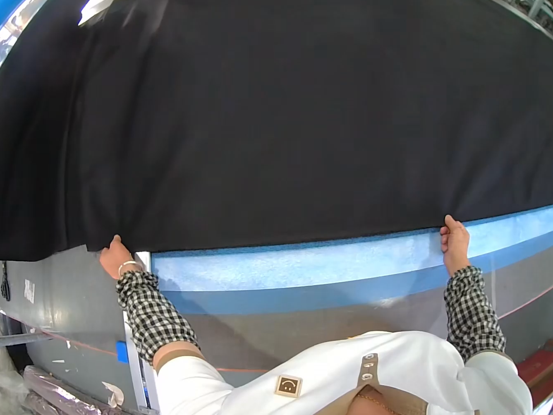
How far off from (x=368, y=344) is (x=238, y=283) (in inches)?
12.74

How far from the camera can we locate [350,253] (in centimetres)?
54.3

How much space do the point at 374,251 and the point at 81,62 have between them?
1363 millimetres

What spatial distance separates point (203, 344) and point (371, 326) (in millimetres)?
385

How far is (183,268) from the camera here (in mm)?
557

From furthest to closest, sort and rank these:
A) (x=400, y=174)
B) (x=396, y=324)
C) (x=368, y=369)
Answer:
(x=400, y=174) → (x=396, y=324) → (x=368, y=369)

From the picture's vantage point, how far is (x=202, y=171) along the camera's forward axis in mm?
589

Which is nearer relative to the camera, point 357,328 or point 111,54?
point 357,328

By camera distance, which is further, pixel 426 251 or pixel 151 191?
pixel 151 191

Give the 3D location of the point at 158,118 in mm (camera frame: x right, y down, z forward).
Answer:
(-326, -253, 630)

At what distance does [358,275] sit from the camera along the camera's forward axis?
1.733ft

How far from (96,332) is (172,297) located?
31.8 centimetres

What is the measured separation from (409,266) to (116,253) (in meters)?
0.68

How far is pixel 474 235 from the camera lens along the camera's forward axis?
52.8cm

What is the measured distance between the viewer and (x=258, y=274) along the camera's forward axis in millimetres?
545

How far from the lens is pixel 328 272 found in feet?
1.77

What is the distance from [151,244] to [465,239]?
0.75 metres

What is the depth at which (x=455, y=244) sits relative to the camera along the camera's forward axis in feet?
1.52

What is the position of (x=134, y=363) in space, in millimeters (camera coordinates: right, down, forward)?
(-349, 397, 477)

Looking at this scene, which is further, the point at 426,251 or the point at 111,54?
the point at 111,54

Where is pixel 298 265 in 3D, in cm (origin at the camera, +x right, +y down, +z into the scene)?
(5.0, 12.7, 54.7)

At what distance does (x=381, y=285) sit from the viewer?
1.746ft

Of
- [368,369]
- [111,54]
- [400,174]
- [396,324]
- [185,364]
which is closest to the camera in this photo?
[368,369]
